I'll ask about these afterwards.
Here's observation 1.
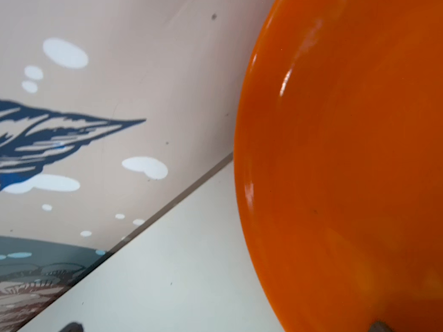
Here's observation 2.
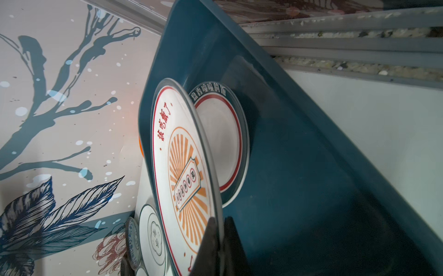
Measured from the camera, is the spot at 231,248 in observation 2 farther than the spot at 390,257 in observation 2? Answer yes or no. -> no
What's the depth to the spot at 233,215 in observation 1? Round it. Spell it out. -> fifteen centimetres
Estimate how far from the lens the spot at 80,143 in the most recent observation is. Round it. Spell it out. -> forty-one centimetres
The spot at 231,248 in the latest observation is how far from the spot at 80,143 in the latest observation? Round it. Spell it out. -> fifty centimetres
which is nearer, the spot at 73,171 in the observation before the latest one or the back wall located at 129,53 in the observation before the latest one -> the back wall located at 129,53 in the observation before the latest one
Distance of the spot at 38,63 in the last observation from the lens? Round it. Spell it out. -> thirty-one centimetres
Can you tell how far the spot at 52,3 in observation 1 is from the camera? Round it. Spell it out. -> ten centimetres
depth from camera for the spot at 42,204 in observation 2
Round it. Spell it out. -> forty centimetres
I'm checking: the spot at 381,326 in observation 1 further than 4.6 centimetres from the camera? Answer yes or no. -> yes
